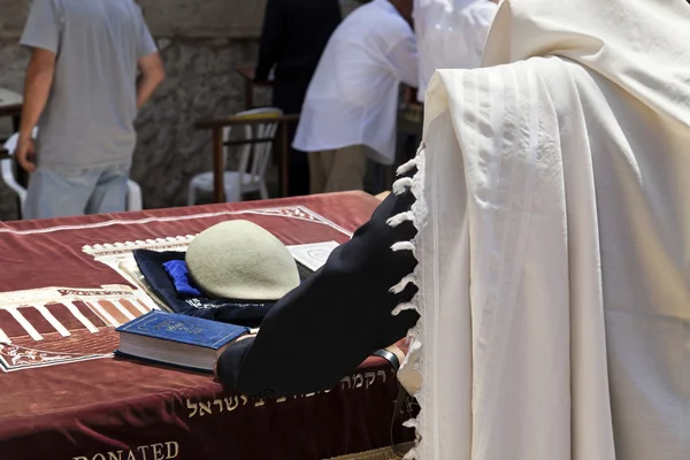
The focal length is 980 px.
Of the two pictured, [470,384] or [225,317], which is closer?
[470,384]

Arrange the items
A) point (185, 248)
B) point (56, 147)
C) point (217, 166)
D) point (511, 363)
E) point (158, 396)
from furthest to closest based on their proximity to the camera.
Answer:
point (217, 166)
point (56, 147)
point (185, 248)
point (158, 396)
point (511, 363)

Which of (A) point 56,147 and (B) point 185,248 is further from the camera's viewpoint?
(A) point 56,147

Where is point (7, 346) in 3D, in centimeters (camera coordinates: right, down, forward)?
(-61, 21, 175)

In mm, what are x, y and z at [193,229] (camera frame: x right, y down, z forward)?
(-393, -1, 2537)

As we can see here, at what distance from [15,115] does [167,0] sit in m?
1.44

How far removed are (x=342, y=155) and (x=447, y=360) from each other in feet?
11.1

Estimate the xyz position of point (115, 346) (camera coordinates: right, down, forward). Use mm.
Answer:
(-418, 213, 1781)

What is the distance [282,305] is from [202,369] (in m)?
0.41

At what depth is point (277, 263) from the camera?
199 cm

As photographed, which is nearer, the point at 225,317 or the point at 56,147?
the point at 225,317

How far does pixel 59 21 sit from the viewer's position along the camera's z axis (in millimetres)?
3184

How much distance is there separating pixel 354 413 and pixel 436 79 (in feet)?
2.35

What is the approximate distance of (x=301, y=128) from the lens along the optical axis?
182 inches

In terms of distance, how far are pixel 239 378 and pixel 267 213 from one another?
1.30m

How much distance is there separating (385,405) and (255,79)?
11.5 feet

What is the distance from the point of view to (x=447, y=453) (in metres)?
1.26

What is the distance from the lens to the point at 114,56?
11.0 feet

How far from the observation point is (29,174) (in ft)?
12.3

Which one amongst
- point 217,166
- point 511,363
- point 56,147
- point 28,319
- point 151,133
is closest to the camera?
point 511,363

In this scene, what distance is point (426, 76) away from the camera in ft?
14.0

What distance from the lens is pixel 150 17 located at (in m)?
5.27

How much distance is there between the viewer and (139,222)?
8.47 feet
